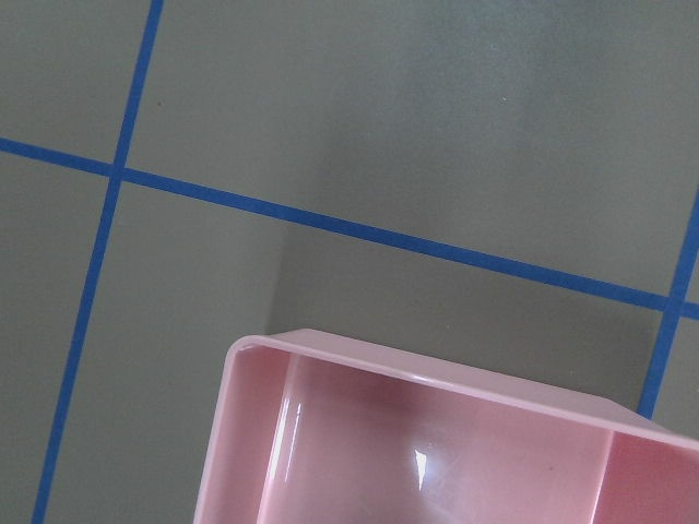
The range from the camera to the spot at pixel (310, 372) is 36 cm.
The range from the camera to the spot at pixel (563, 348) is 34 cm.
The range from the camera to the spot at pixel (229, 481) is 29 cm.
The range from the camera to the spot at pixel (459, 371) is 31 cm.
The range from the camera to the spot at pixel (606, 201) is 33 cm.
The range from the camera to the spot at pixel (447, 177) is 35 cm.
